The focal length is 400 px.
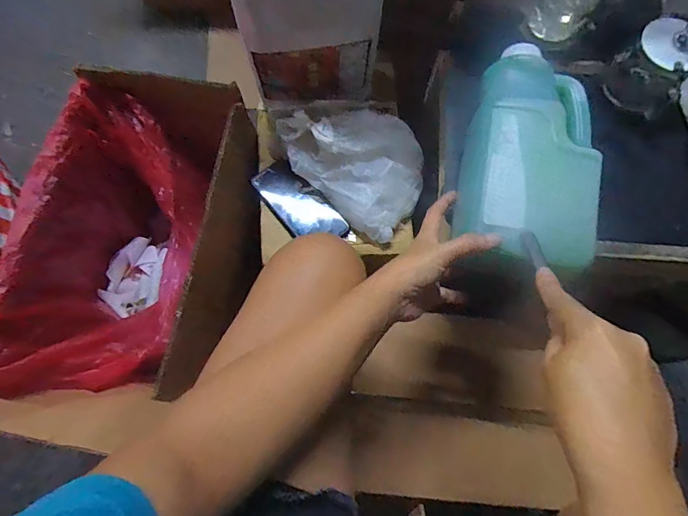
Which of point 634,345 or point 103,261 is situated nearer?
point 634,345

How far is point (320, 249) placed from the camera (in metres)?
0.418

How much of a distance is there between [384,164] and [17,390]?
584 millimetres

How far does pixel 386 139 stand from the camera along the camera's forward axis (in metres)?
0.581

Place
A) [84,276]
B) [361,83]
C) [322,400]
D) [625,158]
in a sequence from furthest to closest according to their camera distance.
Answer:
1. [84,276]
2. [361,83]
3. [625,158]
4. [322,400]

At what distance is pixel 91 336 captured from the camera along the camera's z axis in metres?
0.587

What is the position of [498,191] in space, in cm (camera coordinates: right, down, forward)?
(14.5, -6.2, 37.3)

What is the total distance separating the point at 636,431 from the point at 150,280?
2.388 feet

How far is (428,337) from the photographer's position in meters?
0.605

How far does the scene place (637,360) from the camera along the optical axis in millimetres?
246

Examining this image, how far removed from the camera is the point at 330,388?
0.334 m

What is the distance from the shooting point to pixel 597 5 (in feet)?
1.613

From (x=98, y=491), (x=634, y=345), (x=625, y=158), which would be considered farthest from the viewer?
(x=625, y=158)

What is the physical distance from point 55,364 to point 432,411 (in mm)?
541

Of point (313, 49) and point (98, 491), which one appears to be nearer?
point (98, 491)

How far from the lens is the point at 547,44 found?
536 mm

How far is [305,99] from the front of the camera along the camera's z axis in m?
0.610

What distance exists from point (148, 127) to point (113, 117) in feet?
0.160

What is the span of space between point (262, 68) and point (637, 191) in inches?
20.27

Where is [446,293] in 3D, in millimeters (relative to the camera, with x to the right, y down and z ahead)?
(112, 39, 436)

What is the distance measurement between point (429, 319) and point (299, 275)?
0.923 ft

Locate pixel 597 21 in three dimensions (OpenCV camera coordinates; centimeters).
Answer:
(31.9, -29.8, 49.9)
